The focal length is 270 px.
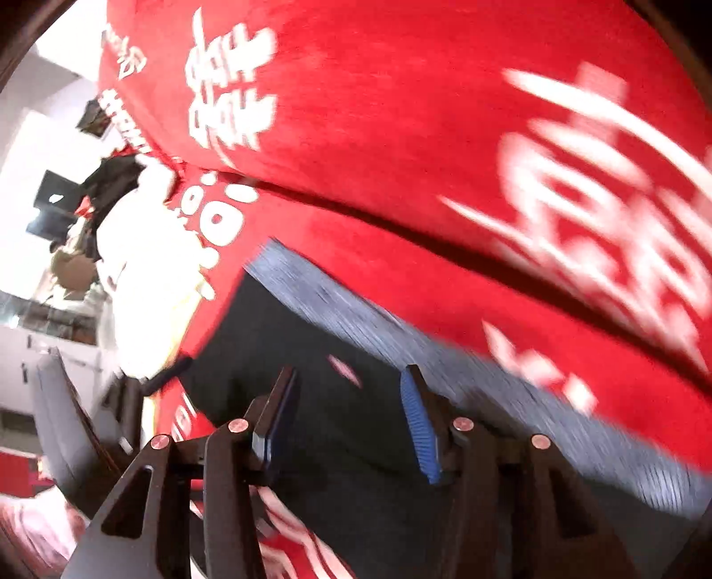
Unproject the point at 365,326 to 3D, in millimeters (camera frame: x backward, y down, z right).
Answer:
(-200, 17, 10)

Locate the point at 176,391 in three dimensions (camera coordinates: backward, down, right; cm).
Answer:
(-28.2, 11.1, -22.0)

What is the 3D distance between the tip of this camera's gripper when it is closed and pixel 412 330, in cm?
7.1

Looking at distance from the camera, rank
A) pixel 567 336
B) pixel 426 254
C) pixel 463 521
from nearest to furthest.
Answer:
pixel 463 521
pixel 567 336
pixel 426 254

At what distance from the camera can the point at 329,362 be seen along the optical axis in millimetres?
204

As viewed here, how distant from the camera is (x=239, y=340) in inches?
9.89

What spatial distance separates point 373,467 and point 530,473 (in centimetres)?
13.4

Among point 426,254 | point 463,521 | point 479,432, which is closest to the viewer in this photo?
point 463,521

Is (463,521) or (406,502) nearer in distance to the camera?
(463,521)

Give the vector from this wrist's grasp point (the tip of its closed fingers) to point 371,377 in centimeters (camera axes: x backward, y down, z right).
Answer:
(-5.8, 1.6, 1.3)

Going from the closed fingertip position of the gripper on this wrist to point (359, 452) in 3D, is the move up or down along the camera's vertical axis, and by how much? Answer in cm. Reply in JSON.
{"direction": "down", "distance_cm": 6.8}

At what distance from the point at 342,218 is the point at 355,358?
123 mm

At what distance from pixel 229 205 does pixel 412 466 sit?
0.369 m

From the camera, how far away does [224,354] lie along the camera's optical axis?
255mm

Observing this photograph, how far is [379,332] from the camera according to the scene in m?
0.194

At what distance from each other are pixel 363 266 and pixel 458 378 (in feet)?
0.364

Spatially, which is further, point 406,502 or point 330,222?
point 330,222

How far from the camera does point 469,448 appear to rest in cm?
6.5

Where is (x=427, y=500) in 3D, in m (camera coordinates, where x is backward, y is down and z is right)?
(-0.141, 0.129, 0.050)

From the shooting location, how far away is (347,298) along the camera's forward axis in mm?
213

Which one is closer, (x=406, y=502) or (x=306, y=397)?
(x=406, y=502)

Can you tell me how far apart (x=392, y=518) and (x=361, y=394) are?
0.095 meters

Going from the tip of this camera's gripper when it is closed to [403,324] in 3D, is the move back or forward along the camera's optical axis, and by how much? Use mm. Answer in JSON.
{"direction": "forward", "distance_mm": 60}

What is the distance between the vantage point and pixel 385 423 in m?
0.173

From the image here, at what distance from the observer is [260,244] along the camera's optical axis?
282 millimetres

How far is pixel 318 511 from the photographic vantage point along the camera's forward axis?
0.162 metres

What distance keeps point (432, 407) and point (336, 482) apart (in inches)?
5.07
